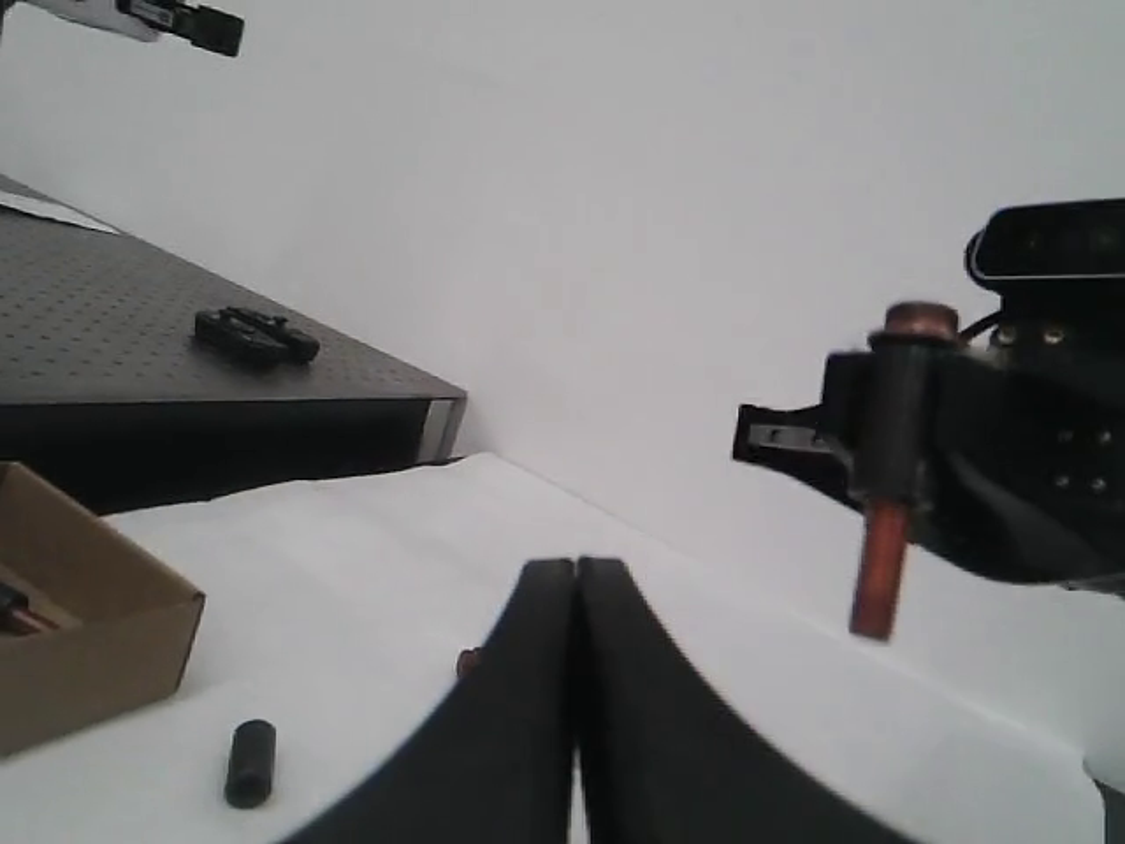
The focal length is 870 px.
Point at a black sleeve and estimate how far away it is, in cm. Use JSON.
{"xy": [252, 763], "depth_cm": 35.4}
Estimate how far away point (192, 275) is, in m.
1.083
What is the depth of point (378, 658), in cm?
49.0
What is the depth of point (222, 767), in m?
0.369
